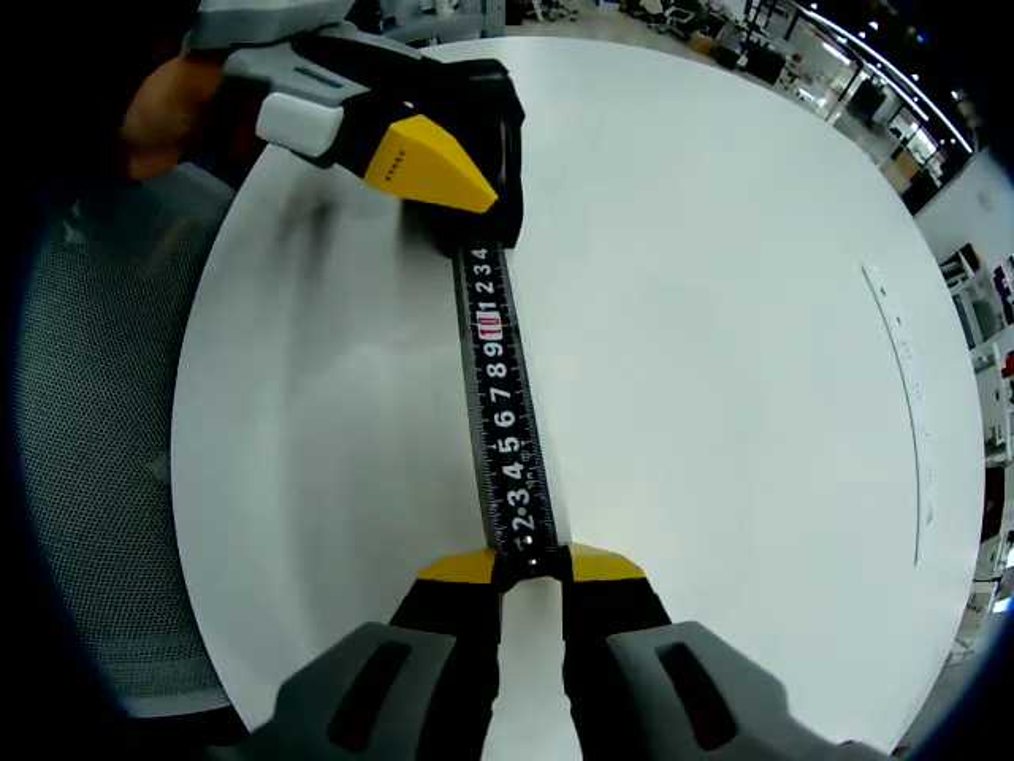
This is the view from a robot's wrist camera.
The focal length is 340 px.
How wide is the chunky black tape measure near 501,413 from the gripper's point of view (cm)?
I'd put it at 2.3 centimeters.
